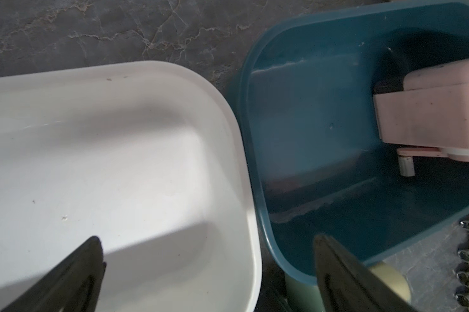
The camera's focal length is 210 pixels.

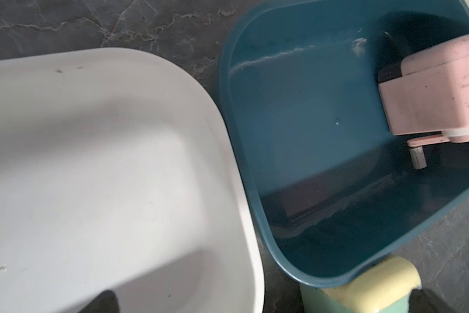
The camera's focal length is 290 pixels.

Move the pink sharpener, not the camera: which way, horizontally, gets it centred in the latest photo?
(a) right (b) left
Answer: b
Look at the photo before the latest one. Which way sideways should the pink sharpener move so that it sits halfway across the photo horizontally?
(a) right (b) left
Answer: b
